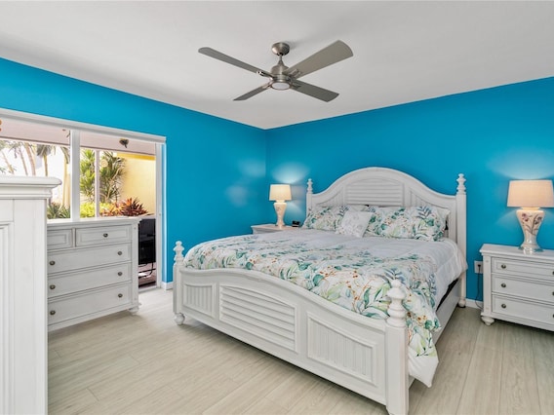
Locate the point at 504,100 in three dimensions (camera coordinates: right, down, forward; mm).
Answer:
(2376, -1114, 2984)

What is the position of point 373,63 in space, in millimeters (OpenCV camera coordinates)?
(854, -1277, 2586)

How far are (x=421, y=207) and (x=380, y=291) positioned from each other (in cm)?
205

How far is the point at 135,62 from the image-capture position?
2690 mm

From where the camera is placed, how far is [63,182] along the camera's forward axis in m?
3.16

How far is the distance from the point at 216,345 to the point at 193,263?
2.40ft

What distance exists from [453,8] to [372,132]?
220cm

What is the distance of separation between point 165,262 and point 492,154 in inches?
160

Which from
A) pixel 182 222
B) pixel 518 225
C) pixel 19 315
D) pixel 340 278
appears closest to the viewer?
pixel 19 315

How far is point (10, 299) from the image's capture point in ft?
3.41

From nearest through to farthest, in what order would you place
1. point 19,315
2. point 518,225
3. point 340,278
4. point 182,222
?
point 19,315, point 340,278, point 518,225, point 182,222

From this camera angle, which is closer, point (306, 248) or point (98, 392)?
point (98, 392)

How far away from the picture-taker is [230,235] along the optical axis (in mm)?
4698

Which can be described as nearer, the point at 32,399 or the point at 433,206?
the point at 32,399

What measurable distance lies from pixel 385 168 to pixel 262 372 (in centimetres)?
288

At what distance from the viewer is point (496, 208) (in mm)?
3040

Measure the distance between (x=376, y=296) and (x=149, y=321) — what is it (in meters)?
2.33

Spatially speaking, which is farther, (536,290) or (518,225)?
(518,225)

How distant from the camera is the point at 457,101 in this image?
10.7 feet

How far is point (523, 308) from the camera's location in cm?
252

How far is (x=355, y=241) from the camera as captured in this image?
117 inches

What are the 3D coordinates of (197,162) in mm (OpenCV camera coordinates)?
(-1111, -637, 4193)

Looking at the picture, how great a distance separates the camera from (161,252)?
13.0 ft
